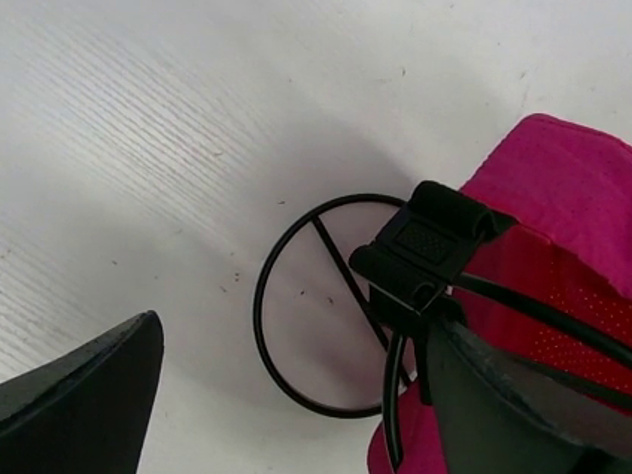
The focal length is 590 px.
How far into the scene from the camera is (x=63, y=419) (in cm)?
9.2

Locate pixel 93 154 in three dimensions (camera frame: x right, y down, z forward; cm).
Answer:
(-11.8, -4.4, 31.1)

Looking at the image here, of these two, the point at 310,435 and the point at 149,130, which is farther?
the point at 310,435

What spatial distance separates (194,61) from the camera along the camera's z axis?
32.4 centimetres

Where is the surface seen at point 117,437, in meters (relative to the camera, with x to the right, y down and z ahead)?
(-0.040, 0.040, 0.116)

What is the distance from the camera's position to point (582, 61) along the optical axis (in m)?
0.41

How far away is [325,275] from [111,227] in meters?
0.13

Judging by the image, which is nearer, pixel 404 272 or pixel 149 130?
pixel 404 272

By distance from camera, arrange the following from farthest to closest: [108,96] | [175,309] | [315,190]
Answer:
[315,190] > [175,309] > [108,96]

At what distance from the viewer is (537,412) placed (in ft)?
0.27

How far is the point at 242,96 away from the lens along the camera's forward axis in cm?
33.4

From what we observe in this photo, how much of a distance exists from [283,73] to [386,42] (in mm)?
69

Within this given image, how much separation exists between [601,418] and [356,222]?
0.939 feet

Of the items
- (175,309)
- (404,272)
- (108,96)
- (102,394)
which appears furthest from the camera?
(175,309)

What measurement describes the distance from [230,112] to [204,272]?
0.300 ft

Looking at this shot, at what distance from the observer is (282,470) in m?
0.36

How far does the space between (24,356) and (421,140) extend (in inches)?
10.34

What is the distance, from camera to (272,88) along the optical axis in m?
0.34

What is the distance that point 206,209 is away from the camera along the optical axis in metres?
0.33

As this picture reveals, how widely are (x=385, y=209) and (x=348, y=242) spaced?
0.106 ft

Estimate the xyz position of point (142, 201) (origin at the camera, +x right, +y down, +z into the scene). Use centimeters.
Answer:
(-9.5, -1.9, 32.1)

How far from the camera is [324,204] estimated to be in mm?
355
